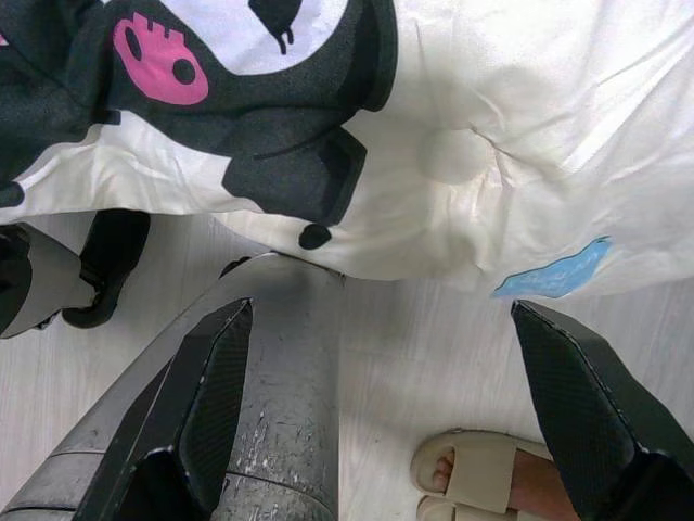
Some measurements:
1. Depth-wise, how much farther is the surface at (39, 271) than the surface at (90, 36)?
242 mm
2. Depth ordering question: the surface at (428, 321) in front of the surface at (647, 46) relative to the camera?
nope
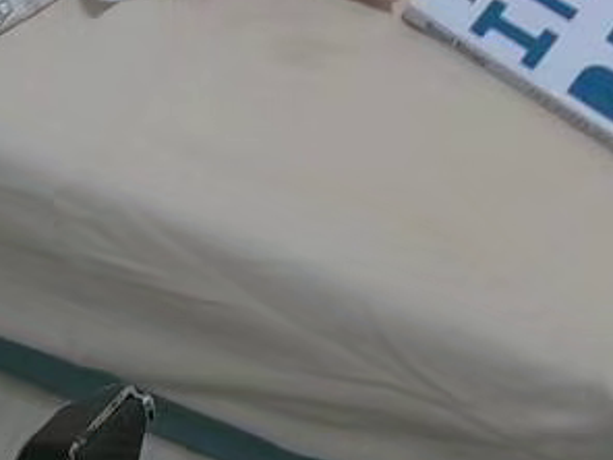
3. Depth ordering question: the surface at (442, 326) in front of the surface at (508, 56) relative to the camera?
yep
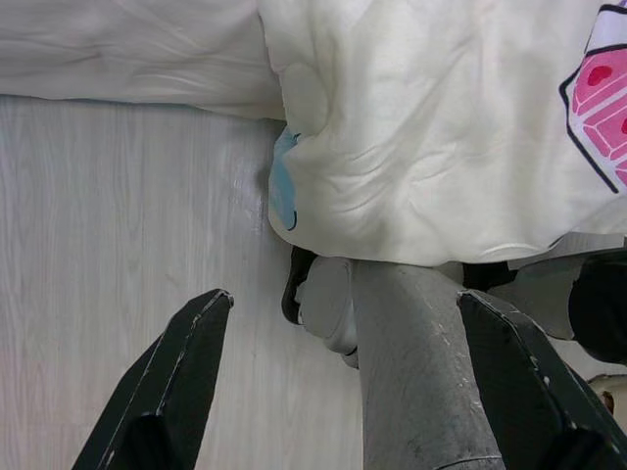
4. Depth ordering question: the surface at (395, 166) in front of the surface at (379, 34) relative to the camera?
nope
